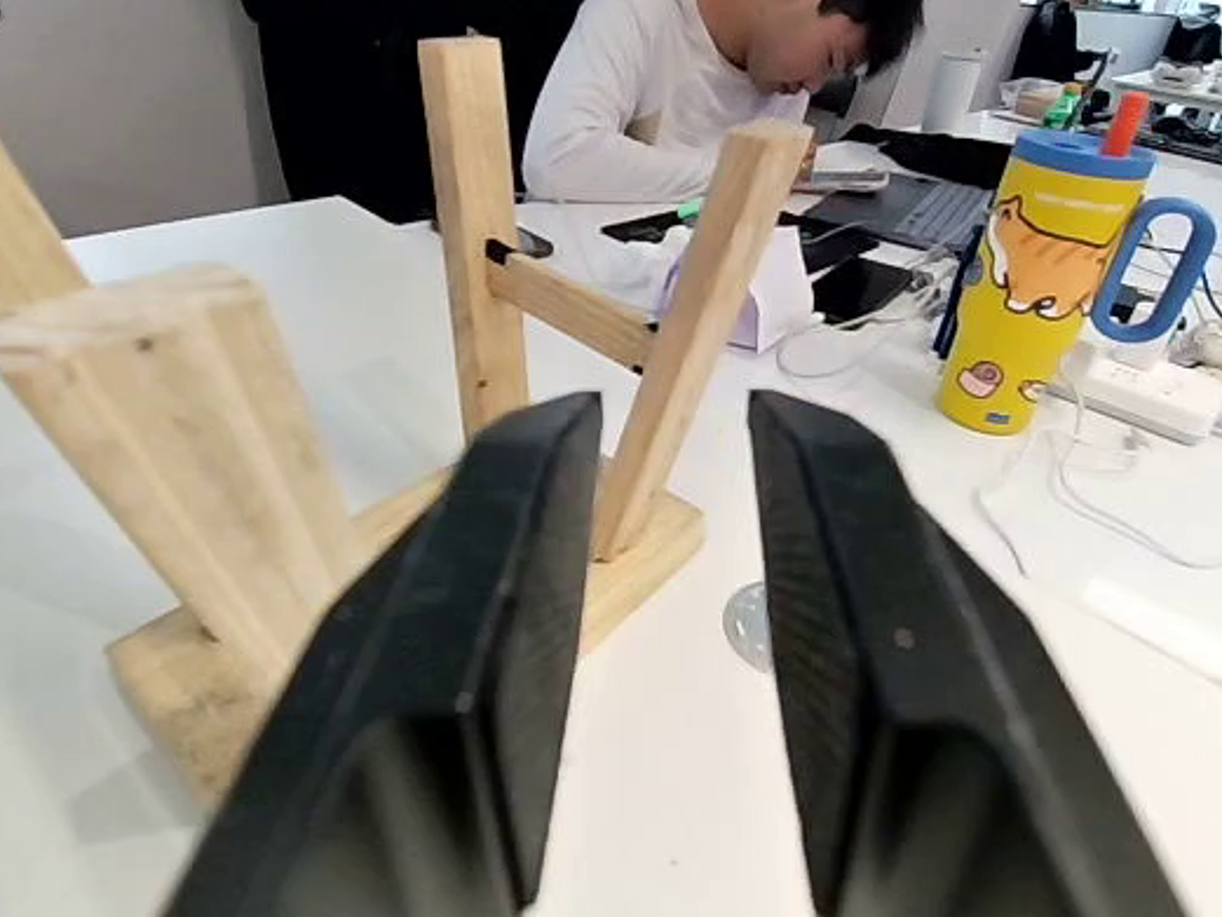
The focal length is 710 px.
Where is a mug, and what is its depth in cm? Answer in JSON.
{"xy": [1068, 223], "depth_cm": 44.4}
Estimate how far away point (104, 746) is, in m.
0.28
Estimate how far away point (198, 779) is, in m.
0.24
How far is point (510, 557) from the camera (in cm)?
6.3
